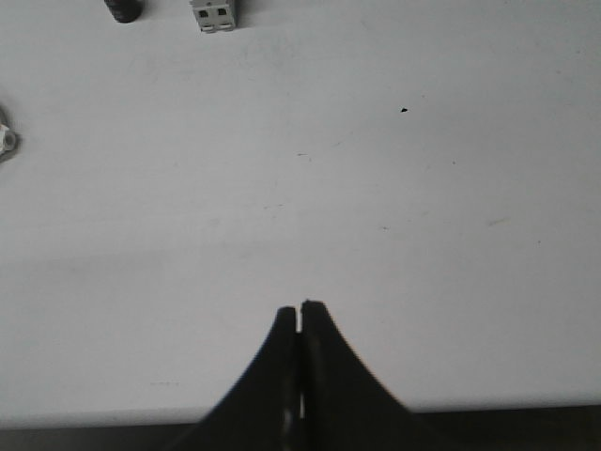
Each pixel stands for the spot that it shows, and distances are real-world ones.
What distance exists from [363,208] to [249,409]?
11.88 inches

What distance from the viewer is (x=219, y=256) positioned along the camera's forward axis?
1.181 ft

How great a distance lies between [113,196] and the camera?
0.391m

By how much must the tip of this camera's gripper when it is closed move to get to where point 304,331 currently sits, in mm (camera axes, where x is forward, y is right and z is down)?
(-18, -1, -7)

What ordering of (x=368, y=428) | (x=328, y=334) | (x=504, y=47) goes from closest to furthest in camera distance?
(x=368, y=428)
(x=328, y=334)
(x=504, y=47)

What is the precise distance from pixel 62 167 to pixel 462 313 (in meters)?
0.349

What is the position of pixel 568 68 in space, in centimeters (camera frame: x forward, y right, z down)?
(40.0, 23.2, -12.5)

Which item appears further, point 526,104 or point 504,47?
point 504,47

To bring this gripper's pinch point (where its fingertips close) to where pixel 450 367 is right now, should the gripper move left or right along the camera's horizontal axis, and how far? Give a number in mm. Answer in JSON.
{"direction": "right", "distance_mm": 99}

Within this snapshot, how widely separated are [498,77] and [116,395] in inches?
15.48

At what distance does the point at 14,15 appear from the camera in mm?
494

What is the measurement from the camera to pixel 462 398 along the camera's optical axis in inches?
11.89

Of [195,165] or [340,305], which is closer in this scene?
[340,305]

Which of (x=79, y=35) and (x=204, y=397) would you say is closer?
(x=204, y=397)

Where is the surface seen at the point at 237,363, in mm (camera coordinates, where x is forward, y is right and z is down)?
(326, -42, 104)

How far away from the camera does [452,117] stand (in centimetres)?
39.0

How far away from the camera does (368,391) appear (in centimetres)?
7.5

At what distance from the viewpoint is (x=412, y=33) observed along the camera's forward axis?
431 mm

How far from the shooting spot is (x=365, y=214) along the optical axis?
362 mm

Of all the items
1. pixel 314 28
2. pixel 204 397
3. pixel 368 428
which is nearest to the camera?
pixel 368 428

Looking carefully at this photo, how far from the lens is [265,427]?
66 mm

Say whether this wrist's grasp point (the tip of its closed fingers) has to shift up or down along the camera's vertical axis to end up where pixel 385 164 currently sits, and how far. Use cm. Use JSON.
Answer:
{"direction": "up", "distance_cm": 7.3}

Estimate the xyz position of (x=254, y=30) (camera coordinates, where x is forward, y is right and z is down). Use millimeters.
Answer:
(452, -42, -179)

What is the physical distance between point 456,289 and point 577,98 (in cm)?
19.9

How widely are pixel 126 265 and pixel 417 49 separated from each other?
0.314 metres

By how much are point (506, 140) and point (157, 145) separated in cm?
29.4

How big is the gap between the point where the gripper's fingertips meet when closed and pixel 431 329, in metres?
0.229
